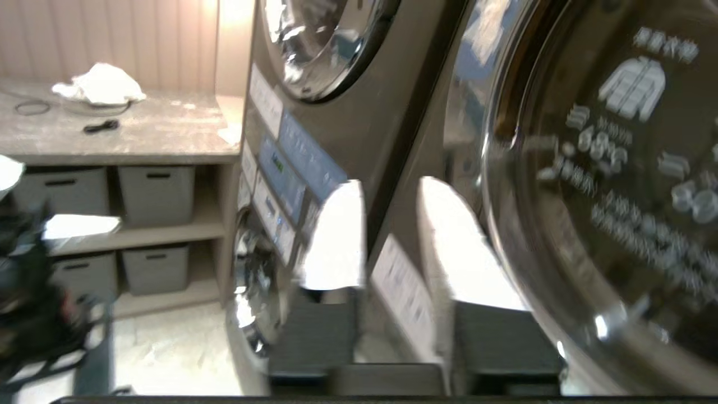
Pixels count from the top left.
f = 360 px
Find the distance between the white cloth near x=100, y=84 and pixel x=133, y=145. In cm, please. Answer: 35.5 cm
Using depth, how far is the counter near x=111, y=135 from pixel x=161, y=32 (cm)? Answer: 50.6 cm
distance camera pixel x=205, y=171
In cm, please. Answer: 150.0 cm
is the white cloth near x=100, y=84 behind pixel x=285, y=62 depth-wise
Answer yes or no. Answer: yes
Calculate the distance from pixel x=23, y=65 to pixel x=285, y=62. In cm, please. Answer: 117.1 cm
